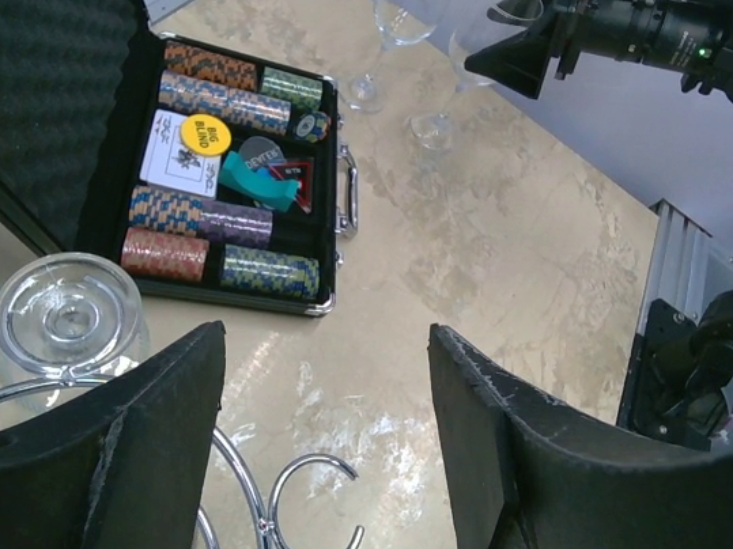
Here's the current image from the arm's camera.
Would you say the poker chip case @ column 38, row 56 is less than 30 inches from the gripper's fingertips?
A. Yes B. No
Answer:
A
